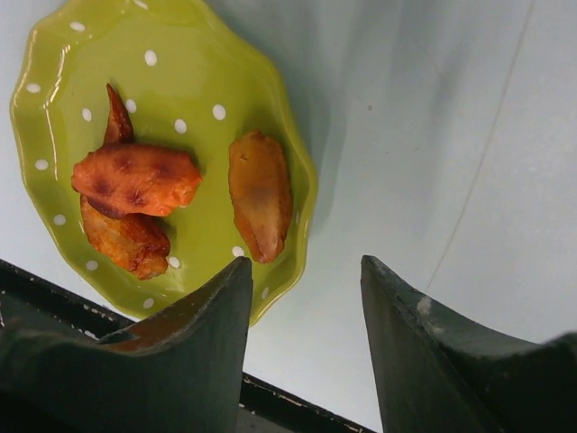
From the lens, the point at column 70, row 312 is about 32.8 cm away.
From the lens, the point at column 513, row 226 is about 16.9 cm away.
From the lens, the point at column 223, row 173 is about 21.0 cm away.
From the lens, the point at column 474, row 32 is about 15.1 cm away.
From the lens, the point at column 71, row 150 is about 24.8 cm away.
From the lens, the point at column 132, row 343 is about 6.7 cm away.
